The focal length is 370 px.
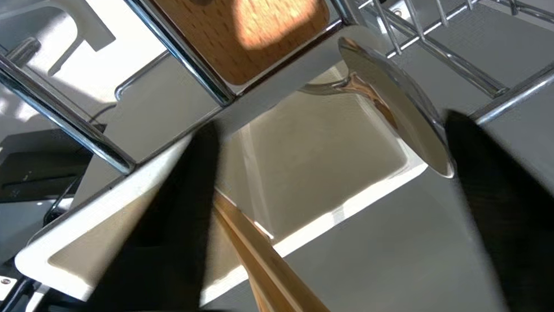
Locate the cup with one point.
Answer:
(337, 212)

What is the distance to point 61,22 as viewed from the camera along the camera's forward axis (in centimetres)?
64.7

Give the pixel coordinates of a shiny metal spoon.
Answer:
(395, 104)

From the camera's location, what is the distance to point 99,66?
0.70m

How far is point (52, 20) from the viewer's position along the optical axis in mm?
643

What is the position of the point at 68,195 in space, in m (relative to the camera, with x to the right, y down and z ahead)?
(-0.312, 0.059, 0.570)

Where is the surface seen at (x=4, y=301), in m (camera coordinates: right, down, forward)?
(-0.496, 0.265, 0.706)

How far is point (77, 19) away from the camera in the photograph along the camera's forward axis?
0.65m

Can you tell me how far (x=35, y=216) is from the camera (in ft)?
1.83

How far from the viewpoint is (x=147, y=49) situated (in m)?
0.70

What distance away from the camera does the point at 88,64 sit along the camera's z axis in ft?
2.29

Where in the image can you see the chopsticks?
[275,280]

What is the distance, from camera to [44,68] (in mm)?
691
